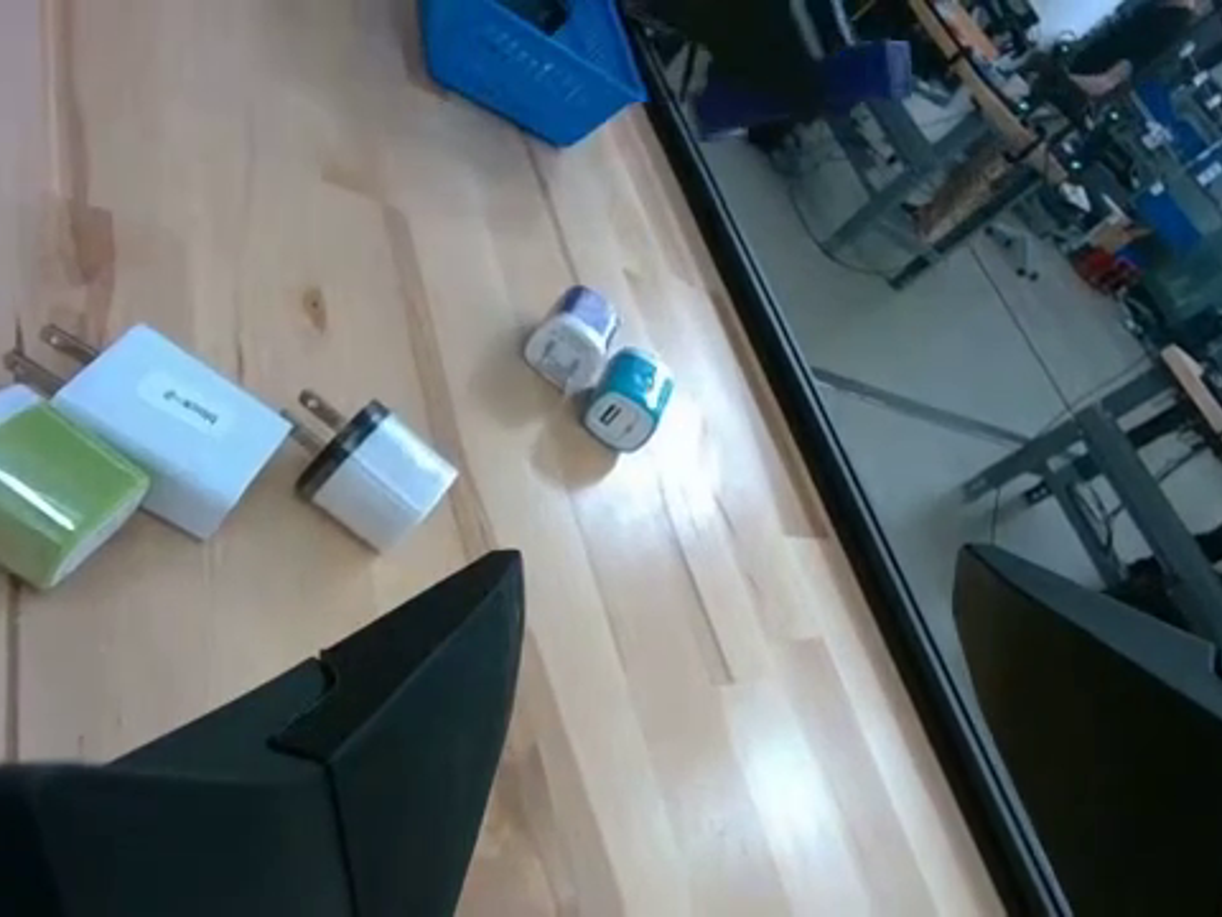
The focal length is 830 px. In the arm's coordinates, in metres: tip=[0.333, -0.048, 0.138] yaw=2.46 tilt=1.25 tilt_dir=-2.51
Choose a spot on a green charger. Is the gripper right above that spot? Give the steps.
Green charger: pixel (16, 482)
Spot straight below the gripper: (328, 895)
Error right in the image ≈ -0.098 m
Error up in the image ≈ 0.052 m
Image right, in the arm's axes = (cos(yaw), sin(yaw)) = (cos(2.46), sin(2.46)) = (-0.777, 0.630)
Image up, in the arm's axes = (-sin(yaw), cos(yaw)) = (-0.630, -0.777)
Move = error right · image right + error up · image up = -0.098 · (-0.777, 0.630) + 0.052 · (-0.630, -0.777) = (0.043, -0.102) m
Goal = tip + move = (0.333, -0.048) + (0.043, -0.102) = (0.376, -0.150) m
Distance to move = √(0.043² + (-0.102)²) = 0.111 m
Lined up (within 0.02 m)? 0.111 ≥ 0.02, so no
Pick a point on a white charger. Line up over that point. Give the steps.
White charger: pixel (146, 396)
Spot straight below the gripper: (328, 895)
Error right in the image ≈ -0.088 m
Error up in the image ≈ 0.091 m
Image right, in the arm's axes = (cos(yaw), sin(yaw)) = (cos(2.46), sin(2.46)) = (-0.777, 0.630)
Image up, in the arm's axes = (-sin(yaw), cos(yaw)) = (-0.630, -0.777)
Move = error right · image right + error up · image up = -0.088 · (-0.777, 0.630) + 0.091 · (-0.630, -0.777) = (0.011, -0.126) m
Goal = tip + move = (0.333, -0.048) + (0.011, -0.126) = (0.344, -0.174) m
Distance to move = √(0.011² + (-0.126)²) = 0.126 m
Lined up before moving (within 0.02 m)? 0.126 ≥ 0.02, so no
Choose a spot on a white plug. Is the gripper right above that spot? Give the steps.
White plug: pixel (378, 480)
Spot straight below the gripper: (328, 895)
Error right in the image ≈ -0.028 m (measured parallel to the ground, though from here the point appears right of the landing spot)
Error up in the image ≈ 0.098 m
Image right, in the arm's axes = (cos(yaw), sin(yaw)) = (cos(2.46), sin(2.46)) = (-0.777, 0.630)
Image up, in the arm's axes = (-sin(yaw), cos(yaw)) = (-0.630, -0.777)
Move = error right · image right + error up · image up = -0.028 · (-0.777, 0.630) + 0.098 · (-0.630, -0.777) = (-0.040, -0.094) m
Goal = tip + move = (0.333, -0.048) + (-0.040, -0.094) = (0.293, -0.142) m
Distance to move = √((-0.040)² + (-0.094)²) = 0.102 m
Lined up (within 0.02 m)? 0.102 ≥ 0.02, so no
